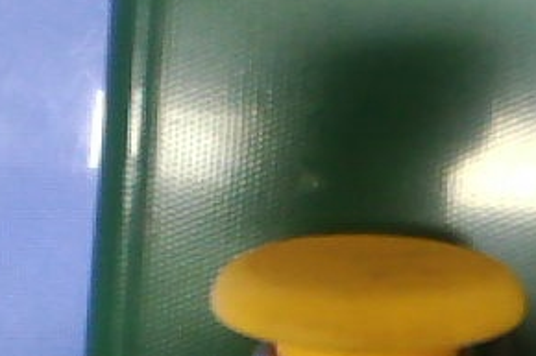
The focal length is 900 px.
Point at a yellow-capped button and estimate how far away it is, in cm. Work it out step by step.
Pixel: (361, 312)
Endpoints: (215, 312), (523, 312)
Apparent size = 523 - 215 = 308 px
Actual size: about 4.1 cm
Distance = focal length * actual size / apparent size = 900 * 4.1 / 308 = 12.0 cm
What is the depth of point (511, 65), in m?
0.147
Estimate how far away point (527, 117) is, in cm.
14.7
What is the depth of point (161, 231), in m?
0.149
